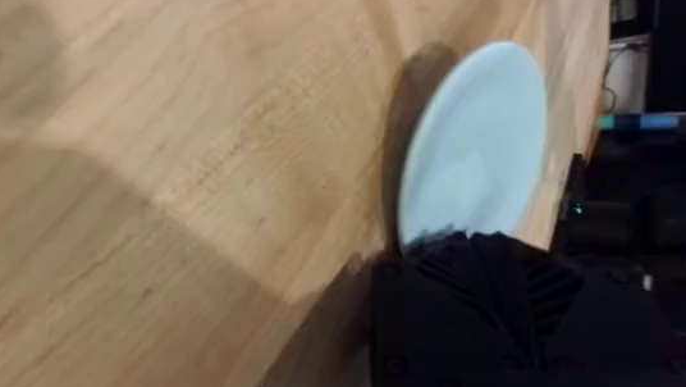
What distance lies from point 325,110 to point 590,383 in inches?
3.95

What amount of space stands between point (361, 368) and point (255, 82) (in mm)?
108

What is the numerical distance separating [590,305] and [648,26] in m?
1.247

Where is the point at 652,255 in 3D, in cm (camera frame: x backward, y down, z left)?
(-44.0, 6.0, -30.0)

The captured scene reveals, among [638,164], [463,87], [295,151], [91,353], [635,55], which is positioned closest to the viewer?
[91,353]

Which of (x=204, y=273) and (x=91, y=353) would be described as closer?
(x=91, y=353)

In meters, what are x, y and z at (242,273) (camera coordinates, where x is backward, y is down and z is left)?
(-0.117, 0.020, 0.025)

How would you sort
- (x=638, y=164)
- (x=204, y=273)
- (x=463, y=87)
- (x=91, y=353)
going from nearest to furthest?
(x=91, y=353), (x=204, y=273), (x=463, y=87), (x=638, y=164)

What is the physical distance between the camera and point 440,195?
0.190 m

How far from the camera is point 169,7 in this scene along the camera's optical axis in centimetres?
9.7

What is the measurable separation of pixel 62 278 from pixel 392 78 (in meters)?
0.129

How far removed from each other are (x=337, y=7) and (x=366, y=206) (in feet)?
0.215

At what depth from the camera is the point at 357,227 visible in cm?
16.1

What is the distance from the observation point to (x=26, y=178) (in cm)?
7.7

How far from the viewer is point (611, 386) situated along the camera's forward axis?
0.338ft

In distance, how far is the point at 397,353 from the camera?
12.9 centimetres

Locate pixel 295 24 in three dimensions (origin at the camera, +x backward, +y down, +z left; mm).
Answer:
(-129, -46, 13)

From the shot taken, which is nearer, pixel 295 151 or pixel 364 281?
pixel 295 151

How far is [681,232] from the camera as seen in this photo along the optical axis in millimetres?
423

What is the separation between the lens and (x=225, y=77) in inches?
4.33

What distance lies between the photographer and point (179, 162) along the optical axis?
10.1cm

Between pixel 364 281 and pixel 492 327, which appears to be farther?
pixel 364 281

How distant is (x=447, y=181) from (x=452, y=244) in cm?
3.1
